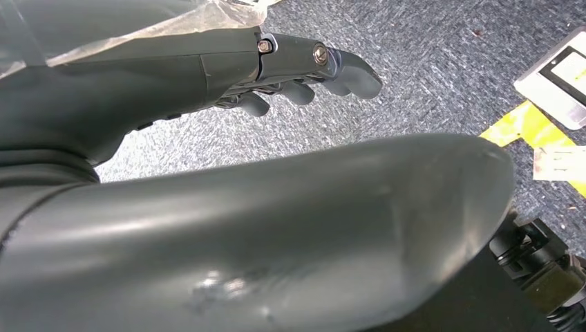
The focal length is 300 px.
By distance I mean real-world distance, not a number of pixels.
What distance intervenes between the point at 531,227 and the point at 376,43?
512 mm

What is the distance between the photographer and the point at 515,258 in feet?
0.579

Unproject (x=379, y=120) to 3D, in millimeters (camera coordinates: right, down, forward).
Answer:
(171, -87, 593)

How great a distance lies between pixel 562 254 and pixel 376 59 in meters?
0.509

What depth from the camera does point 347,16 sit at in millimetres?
641

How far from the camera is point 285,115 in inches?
28.68

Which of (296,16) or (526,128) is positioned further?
(296,16)

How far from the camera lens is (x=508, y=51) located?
47.2 cm

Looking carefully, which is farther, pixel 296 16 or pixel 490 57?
pixel 296 16

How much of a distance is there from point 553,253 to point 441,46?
46.8cm

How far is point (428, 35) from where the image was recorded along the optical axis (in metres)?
0.544

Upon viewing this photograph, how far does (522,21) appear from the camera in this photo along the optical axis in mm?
463

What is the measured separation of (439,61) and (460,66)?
3.7cm

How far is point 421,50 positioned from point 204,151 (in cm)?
63.2

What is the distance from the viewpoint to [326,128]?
662 mm

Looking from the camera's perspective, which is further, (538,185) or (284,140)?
(284,140)

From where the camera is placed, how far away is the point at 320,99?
0.674 metres

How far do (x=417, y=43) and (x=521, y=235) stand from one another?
471 millimetres

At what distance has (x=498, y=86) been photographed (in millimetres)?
477

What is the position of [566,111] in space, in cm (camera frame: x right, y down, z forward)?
(39.0, -7.4, 42.2)

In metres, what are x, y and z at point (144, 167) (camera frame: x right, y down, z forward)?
(-0.543, 0.012, 1.084)
